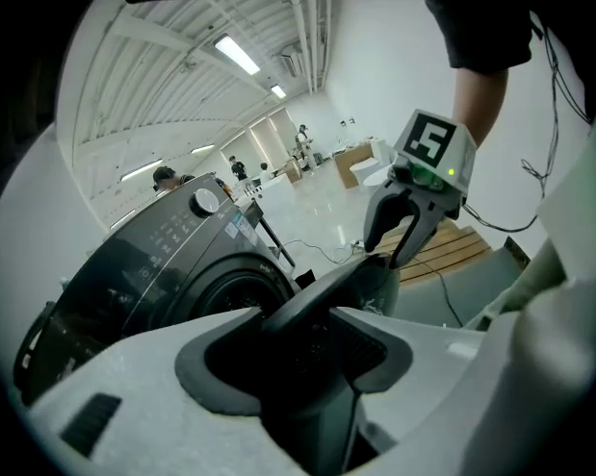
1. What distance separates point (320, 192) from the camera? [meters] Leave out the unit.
3.023
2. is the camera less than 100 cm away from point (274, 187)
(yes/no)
no
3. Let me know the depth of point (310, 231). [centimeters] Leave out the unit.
208.7
